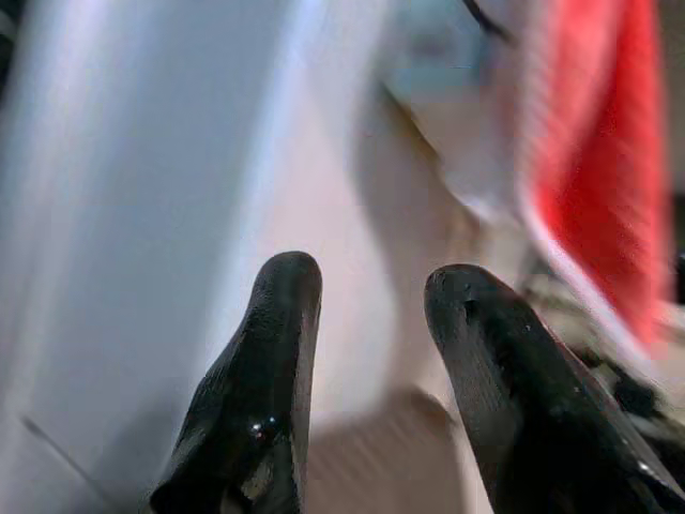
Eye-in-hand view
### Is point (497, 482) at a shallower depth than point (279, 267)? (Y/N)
Y

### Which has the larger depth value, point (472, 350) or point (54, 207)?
Point (54, 207)

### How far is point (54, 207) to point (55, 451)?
117 millimeters

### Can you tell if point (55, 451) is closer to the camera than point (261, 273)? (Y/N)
N

